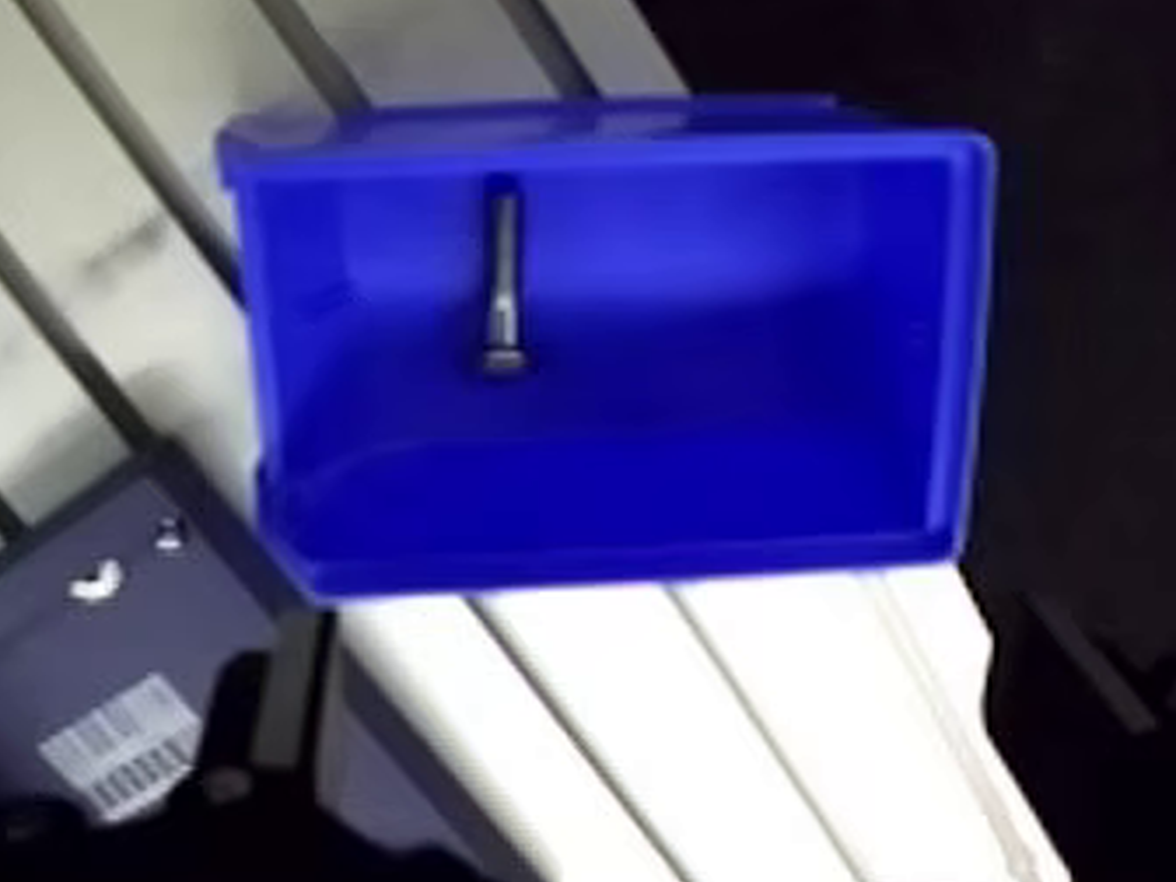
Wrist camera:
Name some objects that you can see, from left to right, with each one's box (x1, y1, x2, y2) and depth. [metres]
blue plastic bin: [220, 98, 994, 598]; 0.350 m
metal bolt: [483, 189, 528, 374]; 0.343 m

